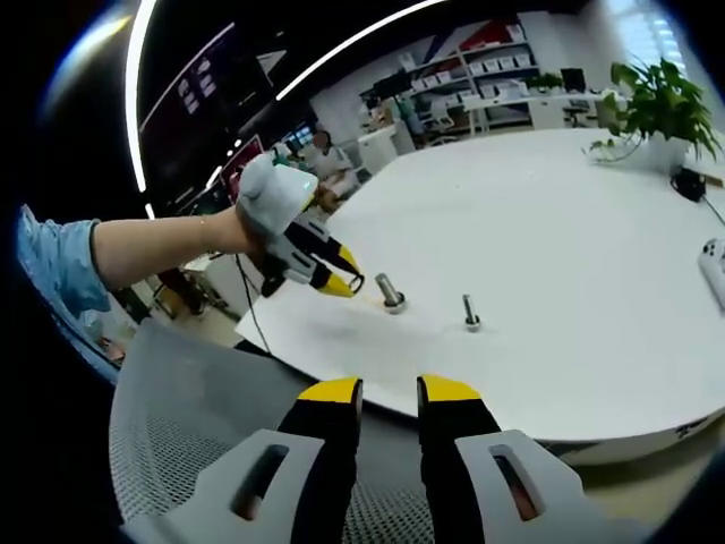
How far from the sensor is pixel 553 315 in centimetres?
24.3

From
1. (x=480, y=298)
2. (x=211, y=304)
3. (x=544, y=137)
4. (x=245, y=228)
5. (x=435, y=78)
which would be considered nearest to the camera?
(x=245, y=228)

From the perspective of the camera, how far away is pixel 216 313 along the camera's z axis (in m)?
3.135

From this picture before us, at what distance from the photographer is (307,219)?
303 mm

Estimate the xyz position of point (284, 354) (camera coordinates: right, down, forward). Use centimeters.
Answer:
(-18.0, 15.6, 41.6)

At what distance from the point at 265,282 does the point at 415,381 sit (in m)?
0.540

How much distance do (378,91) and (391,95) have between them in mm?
258

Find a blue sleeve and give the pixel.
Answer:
(57, 273)

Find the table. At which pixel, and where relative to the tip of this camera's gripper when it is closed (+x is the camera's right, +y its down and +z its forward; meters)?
[566,227], offset (0.329, -0.137, 0.205)

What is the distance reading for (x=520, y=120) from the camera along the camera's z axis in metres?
3.531

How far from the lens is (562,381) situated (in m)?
0.181

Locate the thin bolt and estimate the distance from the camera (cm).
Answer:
(470, 314), 27.6 cm

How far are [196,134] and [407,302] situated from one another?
5381 millimetres

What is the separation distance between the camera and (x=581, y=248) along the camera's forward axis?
0.933ft

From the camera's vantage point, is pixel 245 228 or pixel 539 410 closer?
pixel 539 410

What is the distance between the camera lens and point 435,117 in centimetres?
426.5

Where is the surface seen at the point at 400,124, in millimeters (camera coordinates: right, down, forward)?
(383, -2698, 3763)

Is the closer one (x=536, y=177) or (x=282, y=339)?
(x=282, y=339)

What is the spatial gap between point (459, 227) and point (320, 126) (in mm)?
5636

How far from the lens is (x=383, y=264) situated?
0.496 m

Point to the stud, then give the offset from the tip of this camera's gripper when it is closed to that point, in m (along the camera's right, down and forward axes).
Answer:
(391, 292), offset (0.007, -0.025, 0.232)
